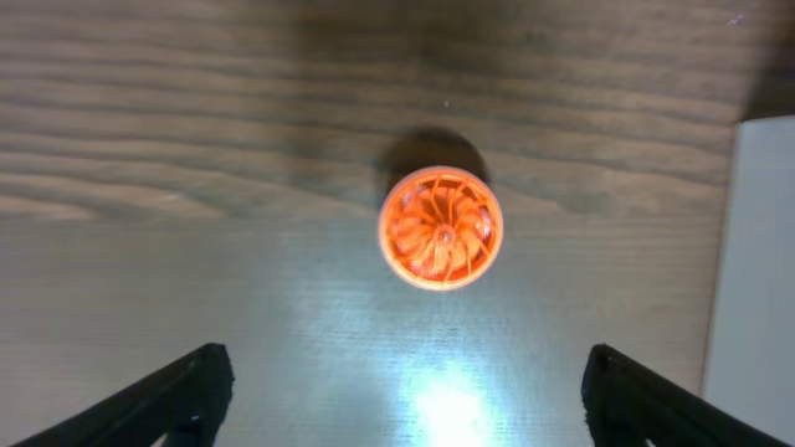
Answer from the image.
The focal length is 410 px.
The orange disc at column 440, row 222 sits 16.4 cm from the camera.
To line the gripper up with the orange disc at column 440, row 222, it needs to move 1.7 cm right.
